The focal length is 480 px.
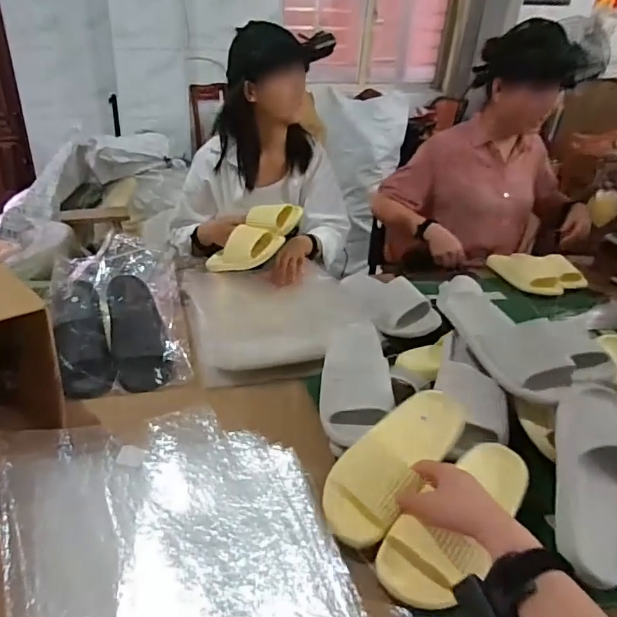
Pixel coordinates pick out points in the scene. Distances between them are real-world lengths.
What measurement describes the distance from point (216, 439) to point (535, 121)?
4.552 ft

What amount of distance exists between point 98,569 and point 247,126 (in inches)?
43.72

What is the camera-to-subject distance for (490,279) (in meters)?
1.633

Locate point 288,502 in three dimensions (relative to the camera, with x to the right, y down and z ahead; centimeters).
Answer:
(-2.7, 25.5, 61.7)

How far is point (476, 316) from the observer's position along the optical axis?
88.2 centimetres

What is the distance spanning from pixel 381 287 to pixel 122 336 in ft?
1.882

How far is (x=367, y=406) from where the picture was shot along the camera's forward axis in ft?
2.486

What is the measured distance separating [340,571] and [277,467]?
0.162 meters

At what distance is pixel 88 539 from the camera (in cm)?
53.3

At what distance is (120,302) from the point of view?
2.930 feet

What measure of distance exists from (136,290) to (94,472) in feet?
1.486

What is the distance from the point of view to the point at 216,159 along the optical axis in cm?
134.5

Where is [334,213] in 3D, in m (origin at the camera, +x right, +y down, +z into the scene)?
(0.071, -0.281, 1.475)

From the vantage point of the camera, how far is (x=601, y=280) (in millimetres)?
1744

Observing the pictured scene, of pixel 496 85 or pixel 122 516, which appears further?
pixel 496 85

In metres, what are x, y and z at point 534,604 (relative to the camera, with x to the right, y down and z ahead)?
(0.193, 0.258, 0.430)

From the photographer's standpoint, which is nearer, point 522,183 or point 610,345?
point 610,345

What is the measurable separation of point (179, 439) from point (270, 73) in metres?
0.988

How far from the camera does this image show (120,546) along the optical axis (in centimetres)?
53.8

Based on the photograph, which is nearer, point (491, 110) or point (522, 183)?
point (491, 110)

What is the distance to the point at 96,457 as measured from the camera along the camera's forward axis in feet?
2.040

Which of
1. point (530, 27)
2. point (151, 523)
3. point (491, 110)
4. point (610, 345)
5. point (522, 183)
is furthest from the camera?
point (522, 183)

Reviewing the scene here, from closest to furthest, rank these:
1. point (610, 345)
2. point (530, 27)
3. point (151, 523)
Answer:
point (151, 523)
point (610, 345)
point (530, 27)
